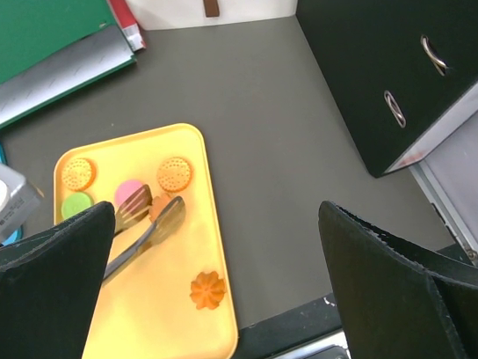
Input: Is the yellow tray seen at 148,326 neither left of the centre nor in the exact middle of the photo?
Output: no
Input: Printing this photo line by line beginning at the top, would the orange flower seen at 207,289 start printing later than the orange cookie seen at 176,170?
Output: yes
Input: If the image is read out row by row starting from the top, is the orange flower seen at 207,289 reached before the orange cookie seen at 176,170?
Output: no
Input: Suppose someone pokes the yellow tray seen at 148,326 so it slides right in the picture; does it go away from the centre or toward the centre of the frame?
Output: toward the centre
